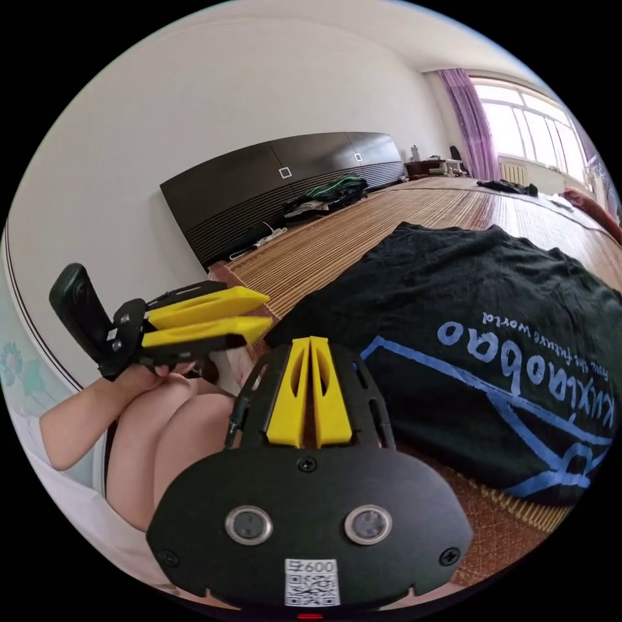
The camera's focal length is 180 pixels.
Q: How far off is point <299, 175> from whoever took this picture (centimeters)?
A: approx. 150.9 centimeters
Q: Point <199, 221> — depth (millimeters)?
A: approx. 1227 millimeters
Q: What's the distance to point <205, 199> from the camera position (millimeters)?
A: approx. 1190 millimeters
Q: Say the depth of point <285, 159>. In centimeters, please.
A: approx. 139.7 centimeters
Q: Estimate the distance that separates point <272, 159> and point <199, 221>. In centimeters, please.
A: approx. 92.4 centimeters
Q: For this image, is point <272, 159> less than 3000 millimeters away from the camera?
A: yes
